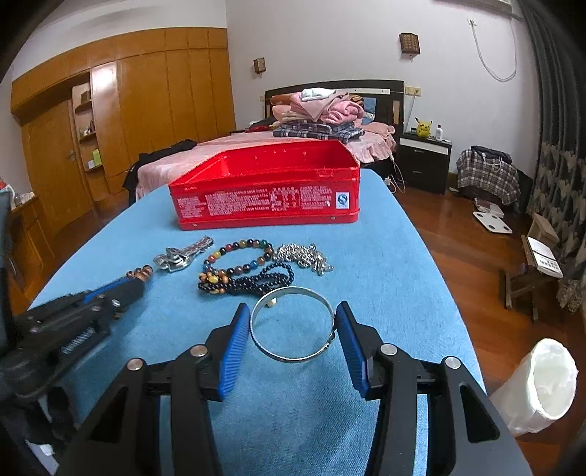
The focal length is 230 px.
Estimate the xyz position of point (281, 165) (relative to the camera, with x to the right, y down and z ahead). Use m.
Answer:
(-0.025, -0.177, 0.448)

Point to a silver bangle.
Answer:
[293, 357]

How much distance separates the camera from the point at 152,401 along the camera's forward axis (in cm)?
5.2

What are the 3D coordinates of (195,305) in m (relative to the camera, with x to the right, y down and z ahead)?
(-0.083, 0.047, 0.175)

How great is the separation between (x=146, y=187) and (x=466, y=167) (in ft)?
8.41

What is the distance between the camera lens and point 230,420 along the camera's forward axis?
0.10 m

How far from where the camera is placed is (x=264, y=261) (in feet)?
0.70

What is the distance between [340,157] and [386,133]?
1.83m

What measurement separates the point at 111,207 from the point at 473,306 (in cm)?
375.6

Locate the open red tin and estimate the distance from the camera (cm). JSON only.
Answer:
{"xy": [264, 201], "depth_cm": 25.7}

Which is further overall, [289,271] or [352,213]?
[352,213]

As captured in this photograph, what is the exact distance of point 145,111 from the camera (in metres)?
2.16

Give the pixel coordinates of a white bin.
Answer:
(538, 381)

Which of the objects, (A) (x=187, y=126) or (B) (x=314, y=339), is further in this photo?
(A) (x=187, y=126)

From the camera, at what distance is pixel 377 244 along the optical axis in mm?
226

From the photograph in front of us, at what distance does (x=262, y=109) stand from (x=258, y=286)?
3512 mm

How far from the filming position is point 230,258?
227mm

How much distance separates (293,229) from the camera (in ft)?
0.87

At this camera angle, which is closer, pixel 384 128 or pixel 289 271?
pixel 289 271

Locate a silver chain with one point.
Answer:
(304, 256)

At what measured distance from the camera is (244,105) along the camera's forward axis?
308.1cm

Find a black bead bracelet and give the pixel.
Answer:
(256, 280)

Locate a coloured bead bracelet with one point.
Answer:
[238, 253]
